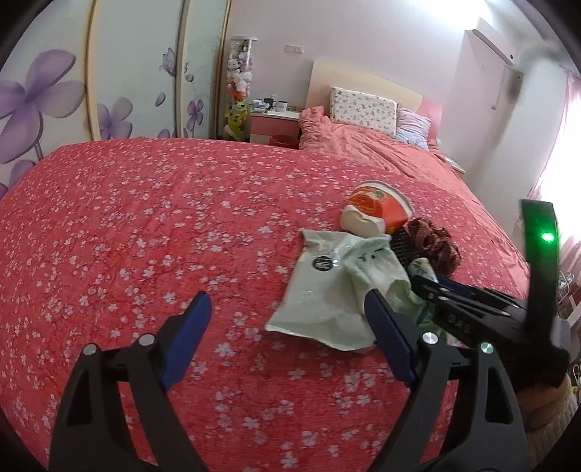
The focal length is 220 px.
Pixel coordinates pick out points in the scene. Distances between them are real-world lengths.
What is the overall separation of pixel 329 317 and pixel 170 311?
0.119m

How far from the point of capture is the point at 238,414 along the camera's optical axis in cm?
10.6

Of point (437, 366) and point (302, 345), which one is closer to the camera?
point (437, 366)

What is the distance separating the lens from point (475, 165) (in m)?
2.112

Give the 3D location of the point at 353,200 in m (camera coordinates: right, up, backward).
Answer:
(0.074, 0.044, -0.254)

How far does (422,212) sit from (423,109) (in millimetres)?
2188

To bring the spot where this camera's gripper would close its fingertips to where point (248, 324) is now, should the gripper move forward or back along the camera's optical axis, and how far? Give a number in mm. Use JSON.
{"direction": "forward", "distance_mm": 25}

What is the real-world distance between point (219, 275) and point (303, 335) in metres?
0.088

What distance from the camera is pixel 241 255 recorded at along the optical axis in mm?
202

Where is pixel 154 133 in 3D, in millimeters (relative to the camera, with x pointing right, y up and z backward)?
(-773, 592, -1007)

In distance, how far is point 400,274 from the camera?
0.177 metres

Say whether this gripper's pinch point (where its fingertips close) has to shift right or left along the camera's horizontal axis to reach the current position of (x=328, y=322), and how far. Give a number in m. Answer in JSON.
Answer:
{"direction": "right", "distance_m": 0.026}

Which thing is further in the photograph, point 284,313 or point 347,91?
point 347,91

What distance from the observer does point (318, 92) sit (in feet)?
5.542

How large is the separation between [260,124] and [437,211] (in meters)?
1.689

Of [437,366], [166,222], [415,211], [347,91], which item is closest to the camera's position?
[437,366]

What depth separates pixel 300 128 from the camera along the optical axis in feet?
4.975

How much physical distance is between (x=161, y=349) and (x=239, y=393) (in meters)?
0.082

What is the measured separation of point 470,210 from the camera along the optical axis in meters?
1.051

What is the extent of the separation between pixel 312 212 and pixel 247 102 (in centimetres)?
196.7

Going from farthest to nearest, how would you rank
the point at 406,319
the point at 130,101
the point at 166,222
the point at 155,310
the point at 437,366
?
the point at 130,101 → the point at 166,222 → the point at 155,310 → the point at 406,319 → the point at 437,366

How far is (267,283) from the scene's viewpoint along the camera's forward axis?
18.6 centimetres

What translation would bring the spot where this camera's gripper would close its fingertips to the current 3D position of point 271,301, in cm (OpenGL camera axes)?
(-1.5, -1.6, -4.3)

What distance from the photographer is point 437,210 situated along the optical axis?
0.352m

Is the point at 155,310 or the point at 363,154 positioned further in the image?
the point at 363,154

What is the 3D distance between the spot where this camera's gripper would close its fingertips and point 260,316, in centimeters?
4.6

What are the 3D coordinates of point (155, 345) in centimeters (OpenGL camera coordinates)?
(-4.9, -3.9, -6.3)
